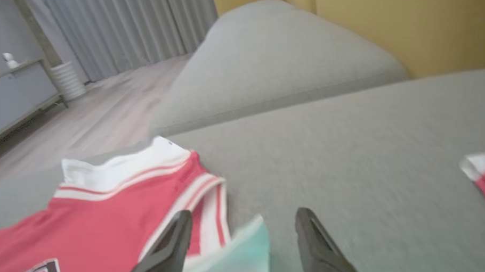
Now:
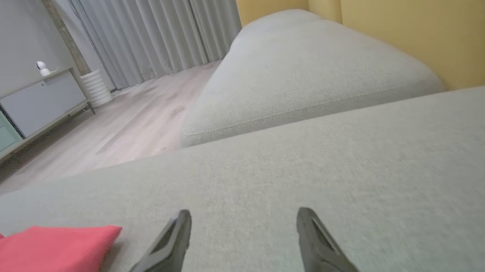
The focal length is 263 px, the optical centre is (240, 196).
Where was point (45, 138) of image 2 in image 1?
[15, 134]
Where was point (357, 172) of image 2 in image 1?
[310, 162]
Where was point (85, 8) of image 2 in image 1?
out of view
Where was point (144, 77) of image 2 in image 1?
[119, 69]
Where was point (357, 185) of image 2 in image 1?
[309, 175]
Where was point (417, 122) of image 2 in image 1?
[373, 111]
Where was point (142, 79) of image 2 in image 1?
[117, 71]
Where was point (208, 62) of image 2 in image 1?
[185, 53]
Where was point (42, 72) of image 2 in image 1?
[10, 64]
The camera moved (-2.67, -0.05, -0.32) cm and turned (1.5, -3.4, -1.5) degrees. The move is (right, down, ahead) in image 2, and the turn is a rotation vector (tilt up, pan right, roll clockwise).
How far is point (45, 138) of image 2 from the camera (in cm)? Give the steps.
In image 1: (15, 134)
Lens distortion: too large to triangulate
Estimated depth: about 251.5 cm
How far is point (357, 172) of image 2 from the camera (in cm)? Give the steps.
In image 1: (310, 162)
Lens distortion: small
Without the rotation = (310, 162) rotated by (-1.5, 3.4, 1.5) degrees = (328, 171)
Parallax in x = 328 - 357 = -29 px
Pixels from centre = 328 - 240 = 88 px
Depth = (focal length * move right - pixels from centre * move ahead) / parallax = (263 * (-2.67) - 88 * (-0.32)) / (-29) = (-702.21 - (-28.16)) / (-29) = -674.05 / (-29) = 23.2 cm
